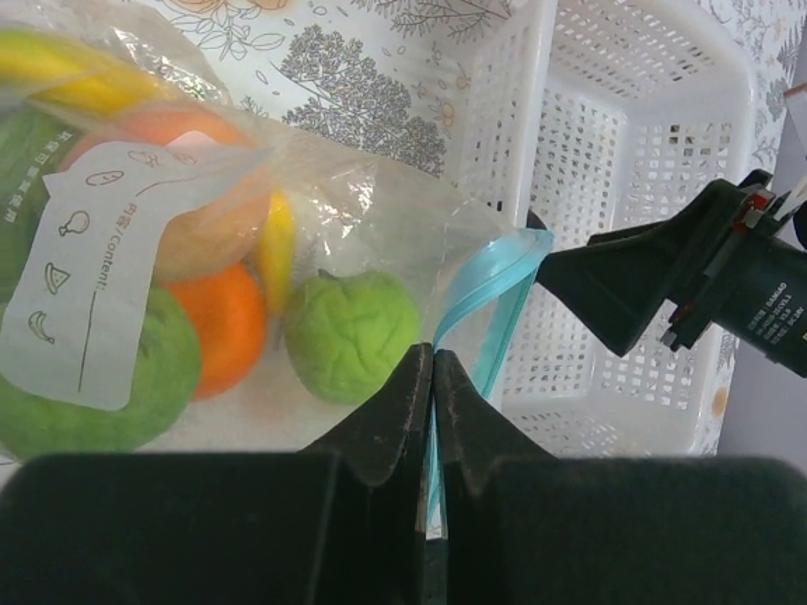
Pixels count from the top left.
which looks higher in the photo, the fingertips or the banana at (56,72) the banana at (56,72)
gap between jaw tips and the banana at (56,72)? 19.4 centimeters
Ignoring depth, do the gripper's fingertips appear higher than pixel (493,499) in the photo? yes
